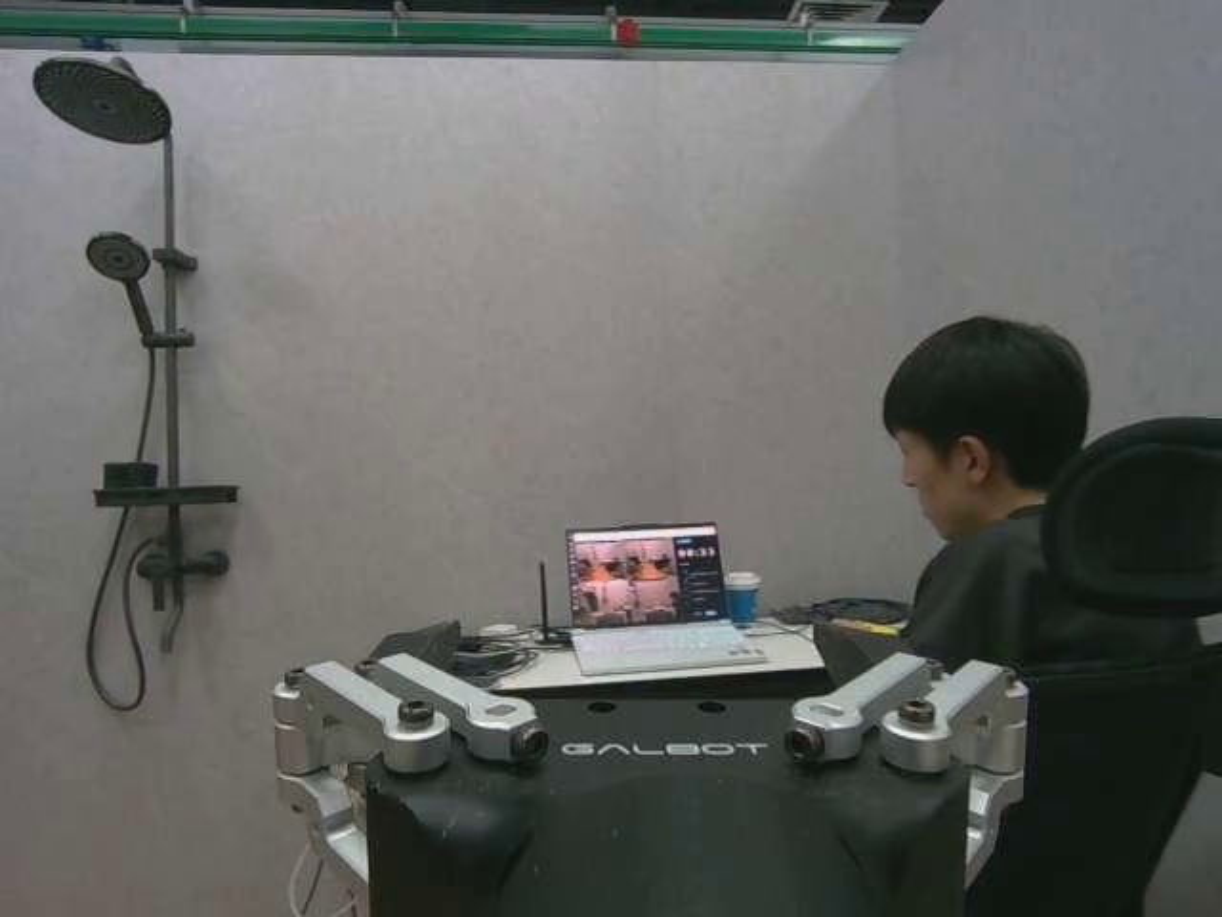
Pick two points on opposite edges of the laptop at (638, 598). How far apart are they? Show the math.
Real size ≈ 33.9 cm
Opposite edges: (572, 603), (724, 592)
Size in the image = √((724 − 572)² + (603 − 592)²) = 152 px
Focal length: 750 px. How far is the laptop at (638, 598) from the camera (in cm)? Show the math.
Depth = focal length × real size ÷ size in the image = 750 × 33.9 ÷ 152 = 167.3 cm
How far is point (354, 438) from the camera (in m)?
1.812
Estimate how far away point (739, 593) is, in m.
1.694
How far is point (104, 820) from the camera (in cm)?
172.1
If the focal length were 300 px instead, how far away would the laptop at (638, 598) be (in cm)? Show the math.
Depth = focal length × real size ÷ size in the image = 300 × 33.9 ÷ 152 = 66.9 cm
